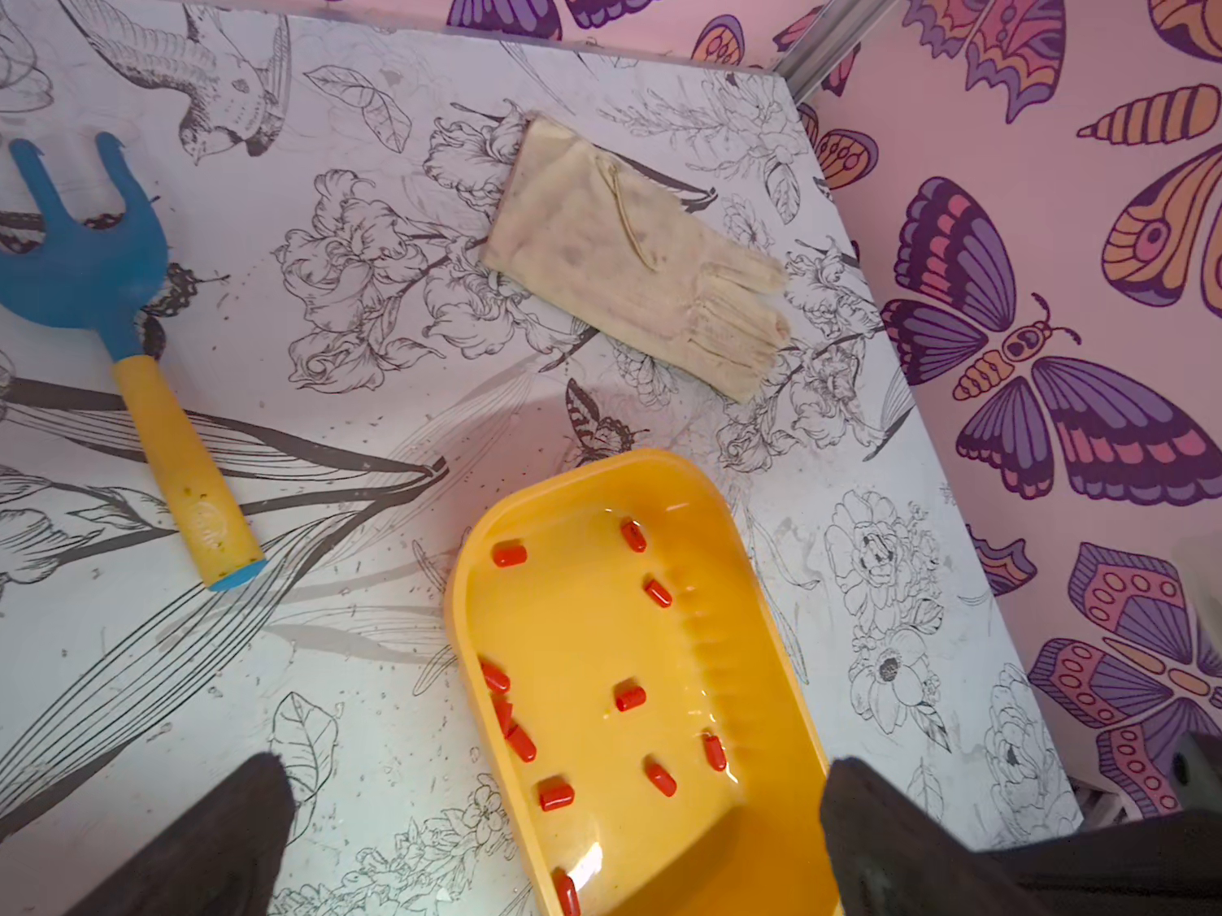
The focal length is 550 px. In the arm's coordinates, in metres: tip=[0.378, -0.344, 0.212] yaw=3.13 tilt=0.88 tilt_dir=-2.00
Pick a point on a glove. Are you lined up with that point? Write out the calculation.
Glove: pixel (598, 241)
Spot straight below the gripper: (380, 714)
Offset right in the image ~ 0.123 m
Offset up in the image ~ 0.292 m
Image right, in the arm's axes = (cos(yaw), sin(yaw)) = (cos(3.13), sin(3.13)) = (-1.000, 0.012)
Image up, in the arm's axes = (-sin(yaw), cos(yaw)) = (-0.012, -1.000)
Move = offset right * image right + offset up * image up = 0.123 * (-1.000, 0.012) + 0.292 * (-0.012, -1.000) = (-0.127, -0.291) m
Target = tip + move = (0.378, -0.344) + (-0.127, -0.291) = (0.251, -0.635) m
Length of the move = sqrt((-0.127)**2 + (-0.291)**2) = 0.318 m
Lined up (within 0.02 m)? 0.318 >= 0.02, so no
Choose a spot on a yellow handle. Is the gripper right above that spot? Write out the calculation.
Yellow handle: pixel (197, 496)
Spot straight below the gripper: (380, 714)
Offset right in the image ~ -0.086 m
Offset up in the image ~ 0.085 m
Image right, in the arm's axes = (cos(yaw), sin(yaw)) = (cos(3.13), sin(3.13)) = (-1.000, 0.012)
Image up, in the arm's axes = (-sin(yaw), cos(yaw)) = (-0.012, -1.000)
Move = offset right * image right + offset up * image up = -0.086 * (-1.000, 0.012) + 0.085 * (-0.012, -1.000) = (0.085, -0.086) m
Target = tip + move = (0.378, -0.344) + (0.085, -0.086) = (0.463, -0.430) m
Length of the move = sqrt(0.085**2 + (-0.086)**2) = 0.121 m
Lined up (within 0.02 m)? 0.121 >= 0.02, so no
